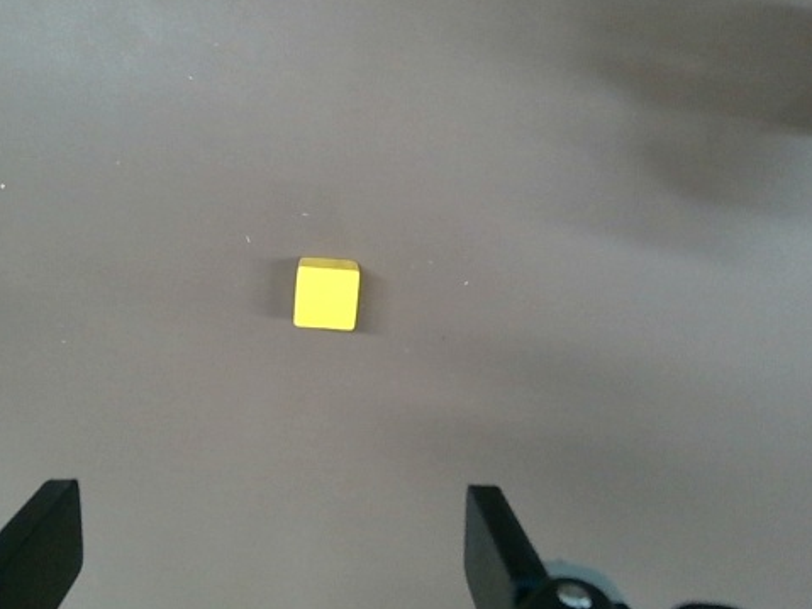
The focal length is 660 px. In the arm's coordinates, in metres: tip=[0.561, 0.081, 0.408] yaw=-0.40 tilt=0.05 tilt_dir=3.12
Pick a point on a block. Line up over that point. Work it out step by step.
Block: pixel (328, 284)
Going straight down, the gripper lands at: (327, 275)
Offset right in the picture ≈ 0.000 m
Offset up in the picture ≈ -0.006 m
Picture right, in the arm's axes = (cos(yaw), sin(yaw)) = (cos(-0.40), sin(-0.40)) = (0.921, -0.389)
Picture up, in the arm's axes = (-sin(yaw), cos(yaw)) = (0.389, 0.921)
Move = offset right × picture right + offset up × picture up = 0.000 × (0.921, -0.389) + (-0.006) × (0.389, 0.921) = (-0.002, -0.006) m
New position = tip + move = (0.561, 0.081) + (-0.002, -0.006) = (0.559, 0.075) m
Distance to move = √((-0.002)² + (-0.006)²) = 0.006 m
Lined up before moving (within 0.02 m)? 0.006 < 0.02, so yes
